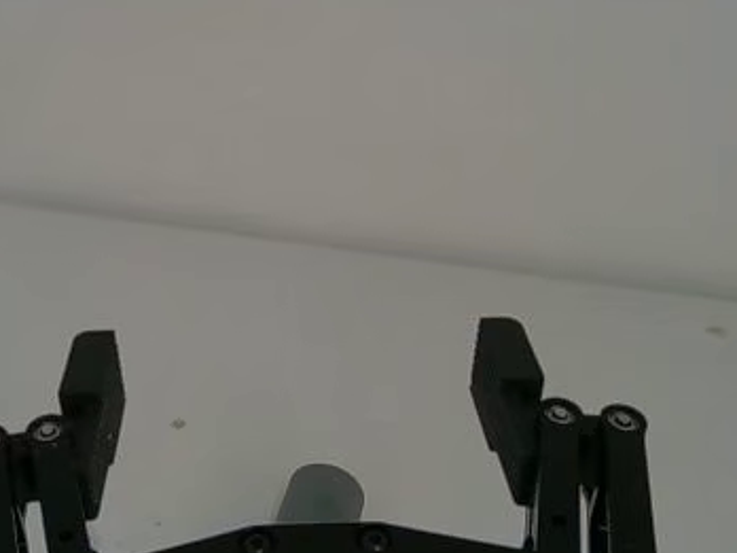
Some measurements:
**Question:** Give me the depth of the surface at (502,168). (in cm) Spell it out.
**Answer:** forty-three centimetres

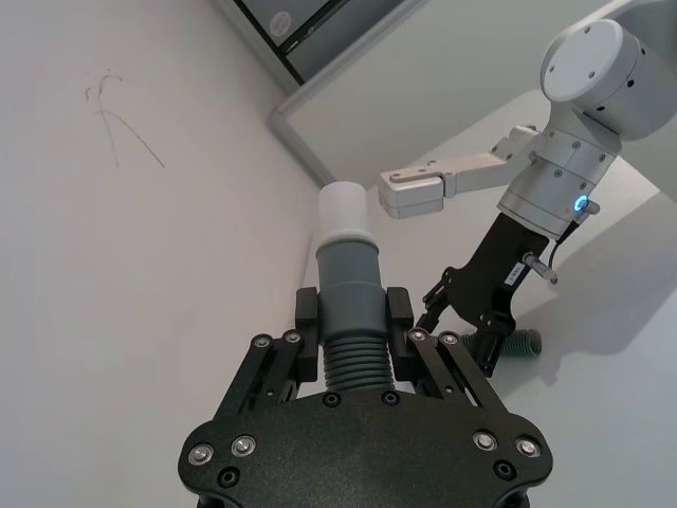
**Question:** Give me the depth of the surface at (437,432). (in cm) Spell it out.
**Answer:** eleven centimetres

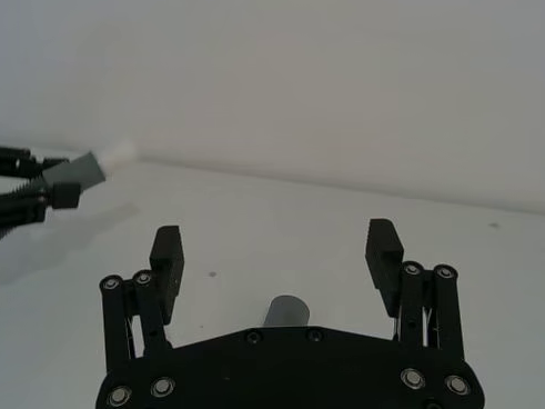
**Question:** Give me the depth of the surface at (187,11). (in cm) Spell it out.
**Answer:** thirty-nine centimetres

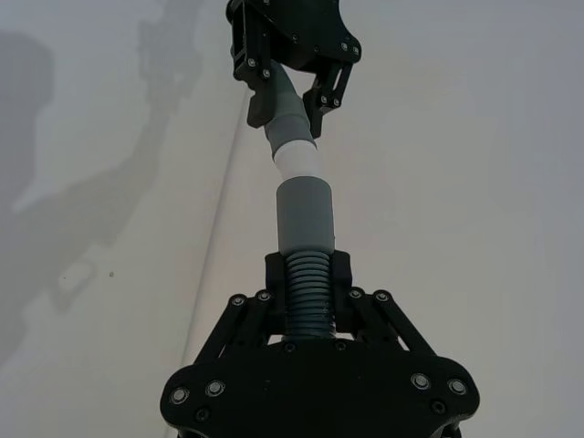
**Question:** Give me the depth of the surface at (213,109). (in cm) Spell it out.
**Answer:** forty-six centimetres

